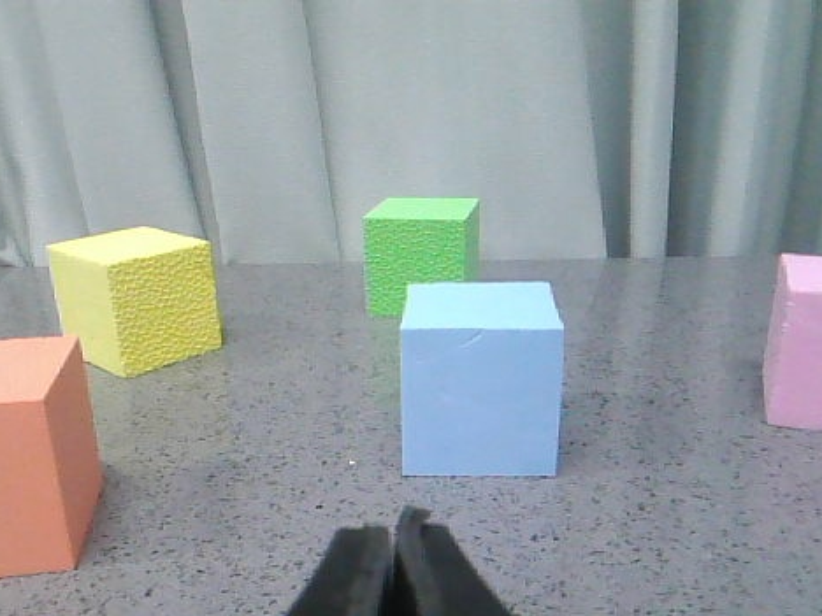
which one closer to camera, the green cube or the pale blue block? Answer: The pale blue block
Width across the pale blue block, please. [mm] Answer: 59 millimeters
